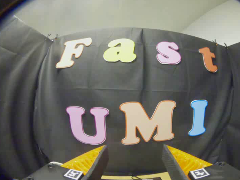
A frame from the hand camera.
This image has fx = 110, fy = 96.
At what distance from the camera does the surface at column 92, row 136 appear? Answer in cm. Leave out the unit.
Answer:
63.2
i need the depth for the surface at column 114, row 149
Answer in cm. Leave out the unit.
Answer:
61.1
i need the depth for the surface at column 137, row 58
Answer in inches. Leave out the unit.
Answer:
27.9
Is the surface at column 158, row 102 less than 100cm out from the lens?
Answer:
yes
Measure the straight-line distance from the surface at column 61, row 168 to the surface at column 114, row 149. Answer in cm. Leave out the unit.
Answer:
65.5
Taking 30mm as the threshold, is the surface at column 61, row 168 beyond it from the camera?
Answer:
yes
